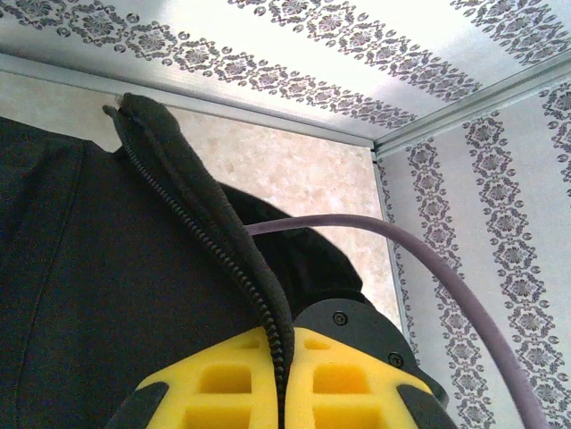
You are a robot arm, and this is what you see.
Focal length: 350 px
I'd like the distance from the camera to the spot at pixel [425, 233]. 77.7 centimeters.
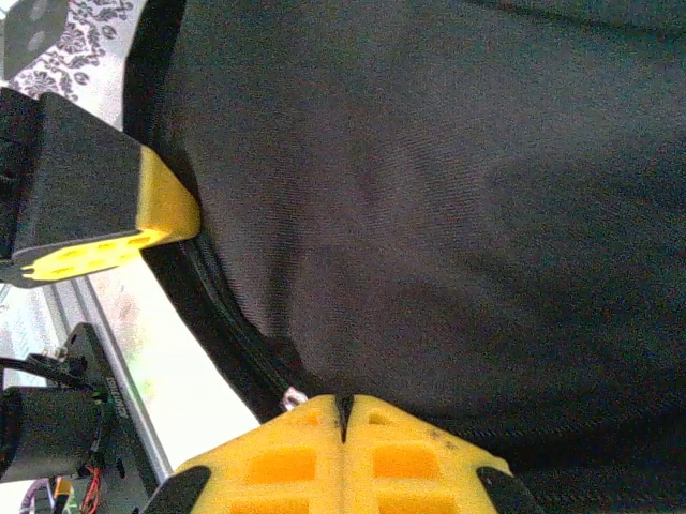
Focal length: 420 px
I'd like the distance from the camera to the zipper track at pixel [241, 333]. 15.5 centimeters.
